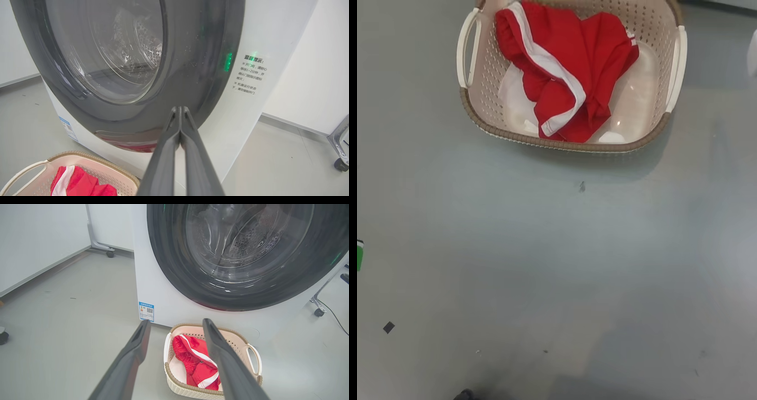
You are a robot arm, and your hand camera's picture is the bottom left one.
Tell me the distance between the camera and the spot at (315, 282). Approx. 0.295 m.
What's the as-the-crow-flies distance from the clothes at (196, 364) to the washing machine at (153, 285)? Approx. 0.270 m.
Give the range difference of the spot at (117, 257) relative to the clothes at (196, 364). Approx. 0.552 m.
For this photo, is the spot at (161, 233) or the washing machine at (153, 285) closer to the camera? The spot at (161, 233).
